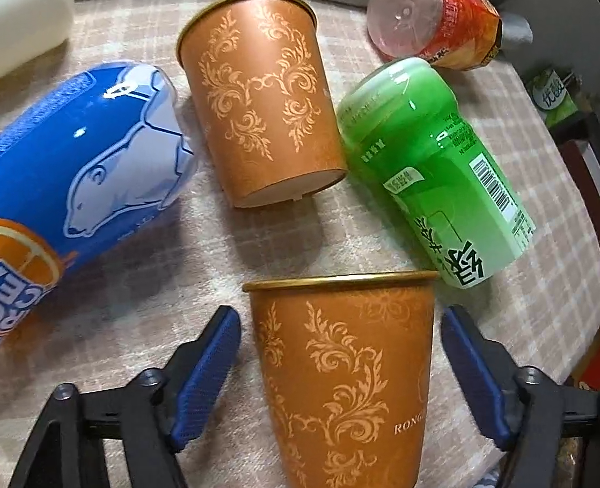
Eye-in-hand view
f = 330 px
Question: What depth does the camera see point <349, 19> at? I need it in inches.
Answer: 9.1

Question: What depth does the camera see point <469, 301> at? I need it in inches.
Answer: 7.4

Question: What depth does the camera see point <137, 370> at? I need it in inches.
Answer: 4.7

